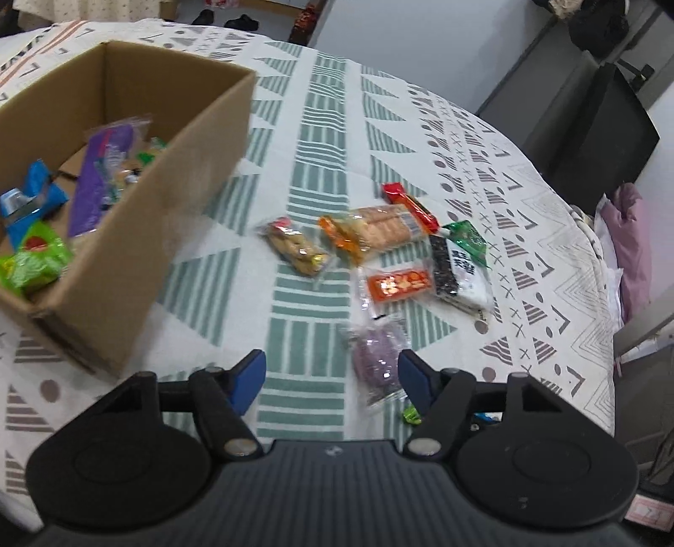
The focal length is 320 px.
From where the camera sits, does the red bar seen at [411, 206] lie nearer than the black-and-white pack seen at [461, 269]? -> No.
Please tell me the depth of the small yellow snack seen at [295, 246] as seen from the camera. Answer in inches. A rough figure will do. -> 9 in.
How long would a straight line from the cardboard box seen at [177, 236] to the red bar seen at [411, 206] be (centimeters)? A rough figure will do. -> 22 cm.
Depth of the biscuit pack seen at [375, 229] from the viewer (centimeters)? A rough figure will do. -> 24 cm.
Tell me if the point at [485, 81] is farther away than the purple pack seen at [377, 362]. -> Yes.
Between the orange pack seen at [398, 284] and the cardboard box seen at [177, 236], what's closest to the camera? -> The cardboard box.
